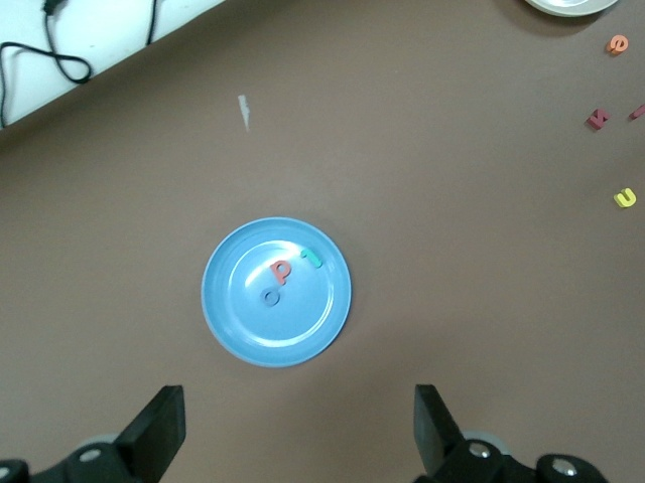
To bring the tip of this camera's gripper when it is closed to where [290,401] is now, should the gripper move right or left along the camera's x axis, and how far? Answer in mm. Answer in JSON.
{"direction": "left", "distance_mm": 37}

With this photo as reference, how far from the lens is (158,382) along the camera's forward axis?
0.528m

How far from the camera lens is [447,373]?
1.760 ft

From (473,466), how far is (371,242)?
0.457 m

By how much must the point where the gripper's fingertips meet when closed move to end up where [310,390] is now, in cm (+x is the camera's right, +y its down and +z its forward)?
(-1.0, 13.6, 36.7)

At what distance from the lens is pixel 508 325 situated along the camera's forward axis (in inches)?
21.40

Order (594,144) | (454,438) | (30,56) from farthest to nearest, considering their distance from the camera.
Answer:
(594,144) > (30,56) > (454,438)

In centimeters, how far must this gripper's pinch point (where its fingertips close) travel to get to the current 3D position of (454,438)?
7.0

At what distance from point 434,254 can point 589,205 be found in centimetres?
23.8

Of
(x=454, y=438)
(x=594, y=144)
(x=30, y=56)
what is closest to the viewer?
(x=454, y=438)

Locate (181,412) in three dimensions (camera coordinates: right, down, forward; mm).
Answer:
(-55, 63, 148)

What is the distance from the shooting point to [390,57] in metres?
0.570

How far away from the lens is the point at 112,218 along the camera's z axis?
21.40 inches

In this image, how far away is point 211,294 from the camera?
52.3 centimetres

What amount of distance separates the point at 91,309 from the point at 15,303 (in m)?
0.104

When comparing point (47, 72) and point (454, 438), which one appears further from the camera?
point (47, 72)

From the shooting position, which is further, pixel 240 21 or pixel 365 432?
pixel 240 21

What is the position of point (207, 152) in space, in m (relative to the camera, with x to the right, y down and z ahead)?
(-0.168, -0.133, 0.554)

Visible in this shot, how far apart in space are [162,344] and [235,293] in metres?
0.122

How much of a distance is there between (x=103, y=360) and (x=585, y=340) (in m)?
0.669

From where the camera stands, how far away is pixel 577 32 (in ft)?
1.900

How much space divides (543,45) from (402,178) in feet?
0.973

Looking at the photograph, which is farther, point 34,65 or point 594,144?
point 594,144

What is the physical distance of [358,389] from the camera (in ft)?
1.747

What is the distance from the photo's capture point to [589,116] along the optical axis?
1.869 feet

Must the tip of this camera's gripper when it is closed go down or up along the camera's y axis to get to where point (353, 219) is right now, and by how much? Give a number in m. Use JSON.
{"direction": "up", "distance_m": 0.099}

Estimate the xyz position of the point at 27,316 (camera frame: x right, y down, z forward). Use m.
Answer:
(-0.409, 0.097, 0.531)
